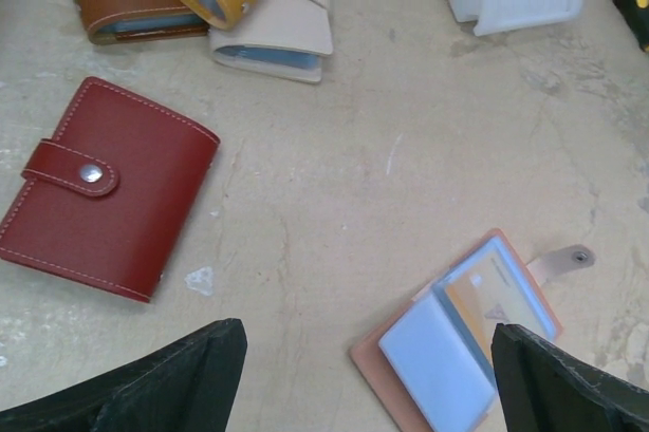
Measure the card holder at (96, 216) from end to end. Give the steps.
Real size ~ 10.4 cm
Opposite edges: (67, 278), (146, 99)
Size in the image = sqrt((146 - 67)**2 + (278 - 99)**2) = 196 px
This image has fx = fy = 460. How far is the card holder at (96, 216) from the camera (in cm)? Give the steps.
Distance from the camera = focal length * real size / size in the image = 460 * 10.4 / 196 = 24.4 cm
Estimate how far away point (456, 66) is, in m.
0.376
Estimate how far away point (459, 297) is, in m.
0.327
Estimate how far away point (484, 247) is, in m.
0.345
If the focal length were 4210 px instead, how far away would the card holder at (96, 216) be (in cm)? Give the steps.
Distance from the camera = focal length * real size / size in the image = 4210 * 10.4 / 196 = 223.4 cm
